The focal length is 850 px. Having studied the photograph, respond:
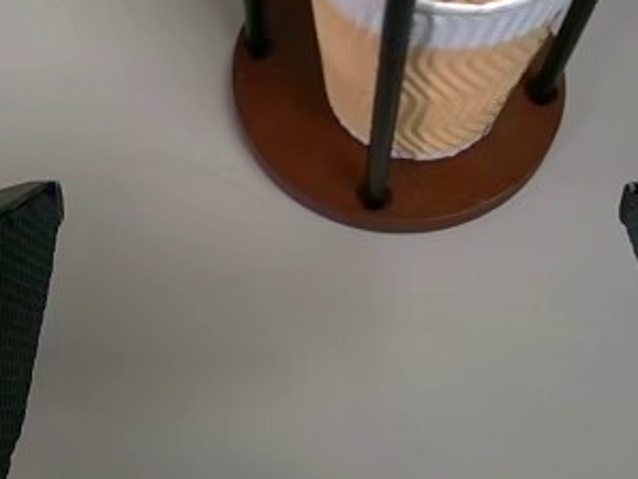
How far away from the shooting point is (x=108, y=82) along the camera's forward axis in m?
0.276

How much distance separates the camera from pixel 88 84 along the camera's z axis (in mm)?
276

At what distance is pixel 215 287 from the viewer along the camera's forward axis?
0.251m

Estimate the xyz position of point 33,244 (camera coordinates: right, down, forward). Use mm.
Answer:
(-32, 1, 93)

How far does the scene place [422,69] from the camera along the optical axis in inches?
7.98

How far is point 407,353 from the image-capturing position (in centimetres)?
24.5

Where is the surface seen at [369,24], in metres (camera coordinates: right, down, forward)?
(0.012, -0.050, 0.193)

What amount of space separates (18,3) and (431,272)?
0.172m

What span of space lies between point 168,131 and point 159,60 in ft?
0.090

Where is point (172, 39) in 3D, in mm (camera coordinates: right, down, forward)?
(-51, -69, 282)

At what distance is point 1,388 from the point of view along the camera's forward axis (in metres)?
0.082

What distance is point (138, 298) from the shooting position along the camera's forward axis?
24.9cm

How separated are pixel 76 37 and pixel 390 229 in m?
0.127

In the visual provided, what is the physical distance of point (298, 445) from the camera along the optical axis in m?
0.234

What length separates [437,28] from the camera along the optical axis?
7.34 inches

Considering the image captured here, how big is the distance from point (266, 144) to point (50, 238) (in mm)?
165
